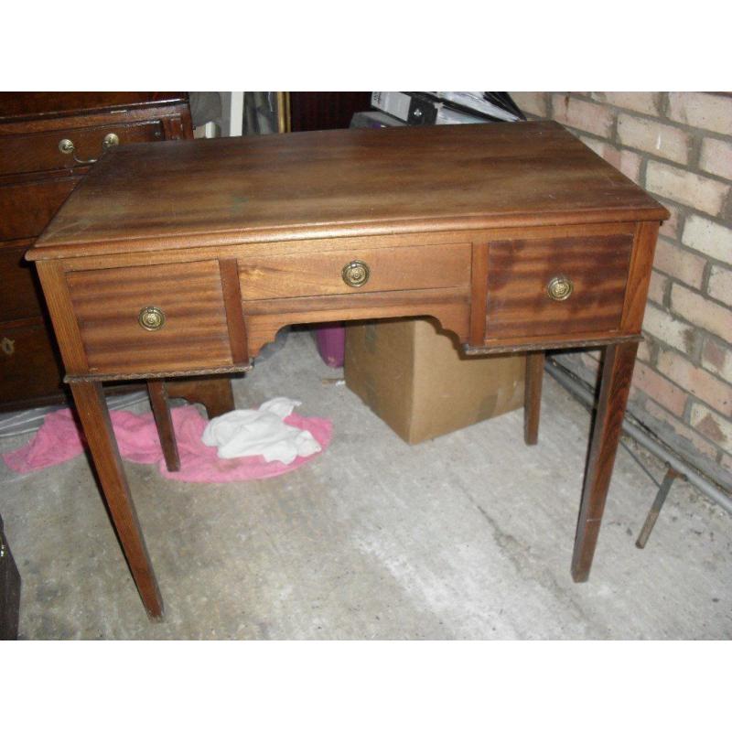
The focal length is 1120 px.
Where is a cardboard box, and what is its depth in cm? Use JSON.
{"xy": [428, 378], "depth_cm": 228.6}
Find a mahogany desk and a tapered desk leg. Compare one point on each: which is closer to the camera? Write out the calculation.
Mahogany desk: at (344, 260), depth ~ 162.8 cm
Tapered desk leg: at (117, 489), depth ~ 179.2 cm
Compare the depths: 162.8 < 179.2
Closer to the camera: mahogany desk
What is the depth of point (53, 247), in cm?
156.6
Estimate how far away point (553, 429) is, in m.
2.394
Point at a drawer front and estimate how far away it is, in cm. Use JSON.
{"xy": [363, 263], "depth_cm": 163.1}
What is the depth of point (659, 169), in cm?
207.5
